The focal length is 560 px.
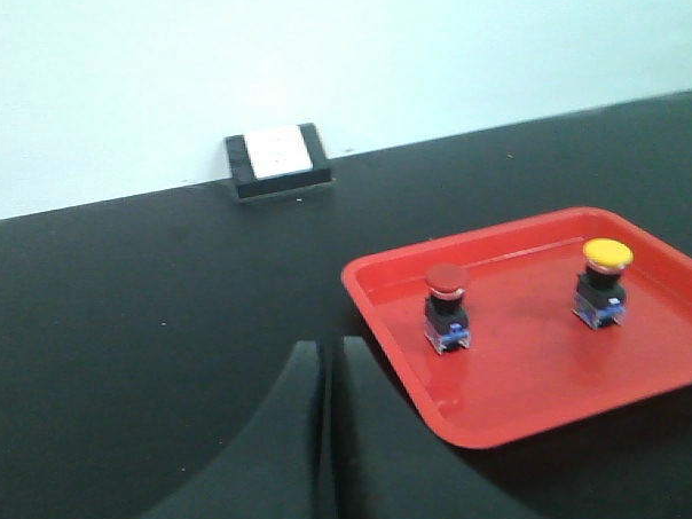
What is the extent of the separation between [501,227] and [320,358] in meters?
0.575

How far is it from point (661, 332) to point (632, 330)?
0.024 meters

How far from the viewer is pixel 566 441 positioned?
43.9cm

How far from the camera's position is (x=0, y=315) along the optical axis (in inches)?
24.65

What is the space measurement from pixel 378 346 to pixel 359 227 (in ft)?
0.774

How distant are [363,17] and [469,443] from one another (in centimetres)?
65.9

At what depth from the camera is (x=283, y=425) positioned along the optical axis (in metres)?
0.084

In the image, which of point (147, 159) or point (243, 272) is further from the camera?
point (147, 159)

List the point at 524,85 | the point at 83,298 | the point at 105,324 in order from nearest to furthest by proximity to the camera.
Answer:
1. the point at 105,324
2. the point at 83,298
3. the point at 524,85

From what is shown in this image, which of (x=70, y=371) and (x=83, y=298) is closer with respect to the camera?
(x=70, y=371)

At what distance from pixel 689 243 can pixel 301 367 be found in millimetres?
683

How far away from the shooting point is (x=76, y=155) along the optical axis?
820mm

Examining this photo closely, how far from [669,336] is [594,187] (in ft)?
1.042

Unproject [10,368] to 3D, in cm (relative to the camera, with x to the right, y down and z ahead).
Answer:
(-32.5, 10.6, 54.9)

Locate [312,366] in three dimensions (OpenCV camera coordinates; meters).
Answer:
(-0.006, 0.019, 0.104)

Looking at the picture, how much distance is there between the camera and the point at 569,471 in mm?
419

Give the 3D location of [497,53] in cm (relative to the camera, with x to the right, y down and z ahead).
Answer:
(25.3, -34.4, 94.2)

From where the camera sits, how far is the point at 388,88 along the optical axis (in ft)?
3.006

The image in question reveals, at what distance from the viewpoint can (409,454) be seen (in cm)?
7.8

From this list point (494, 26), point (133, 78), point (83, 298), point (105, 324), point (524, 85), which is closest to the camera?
point (105, 324)

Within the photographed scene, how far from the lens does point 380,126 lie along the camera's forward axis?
947mm

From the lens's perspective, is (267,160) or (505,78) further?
(505,78)

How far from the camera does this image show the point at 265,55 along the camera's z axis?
82.7 cm
